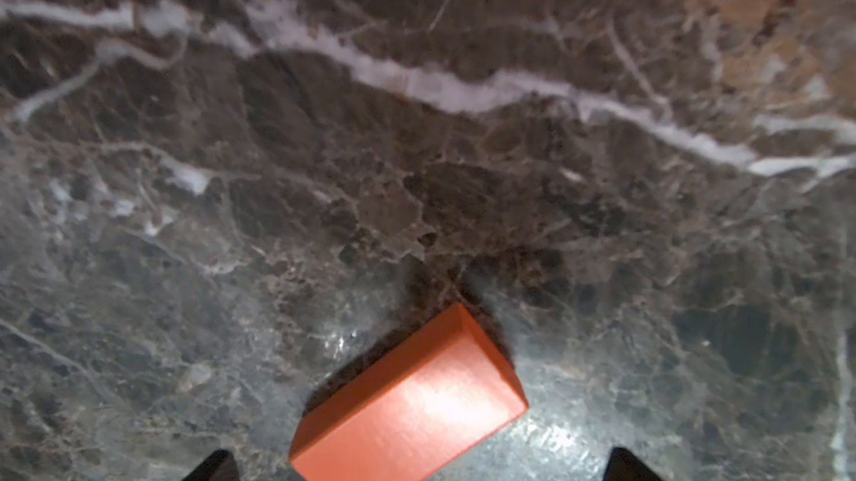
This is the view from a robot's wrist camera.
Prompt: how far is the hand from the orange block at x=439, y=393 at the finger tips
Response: 18 mm

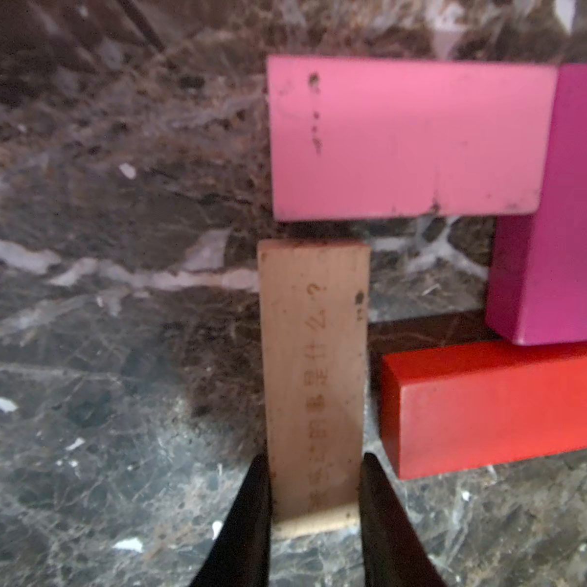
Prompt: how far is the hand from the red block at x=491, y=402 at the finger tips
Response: 52 mm

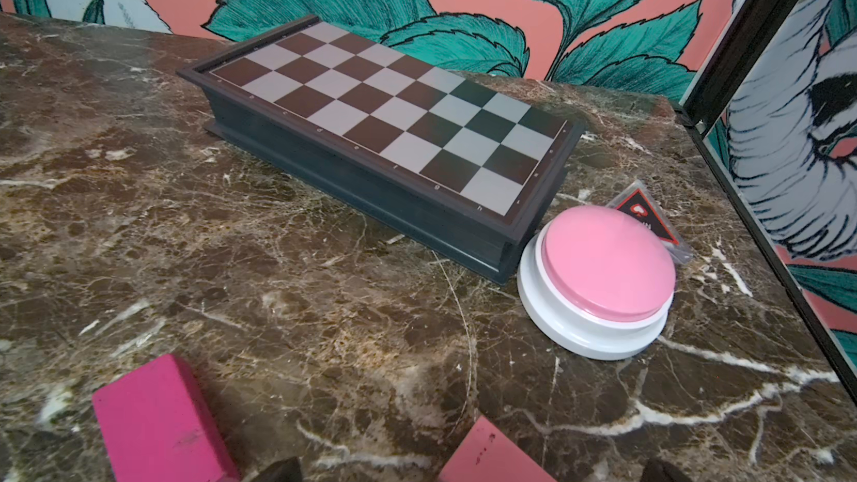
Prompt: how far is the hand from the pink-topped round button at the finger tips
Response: 127 mm

